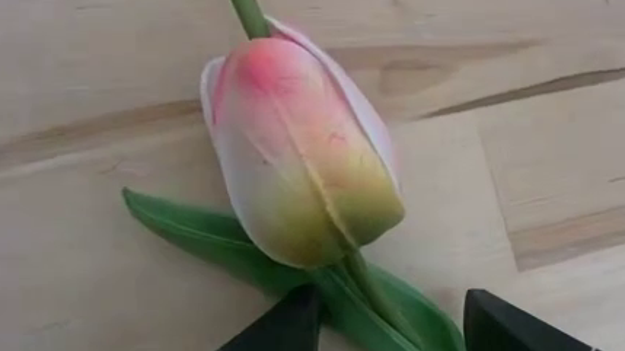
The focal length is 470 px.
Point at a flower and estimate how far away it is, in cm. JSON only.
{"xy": [297, 130], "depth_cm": 8.3}
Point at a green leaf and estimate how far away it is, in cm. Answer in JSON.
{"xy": [207, 232], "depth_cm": 10.4}
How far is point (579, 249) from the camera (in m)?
0.128
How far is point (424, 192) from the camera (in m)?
0.120
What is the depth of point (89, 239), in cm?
10.2
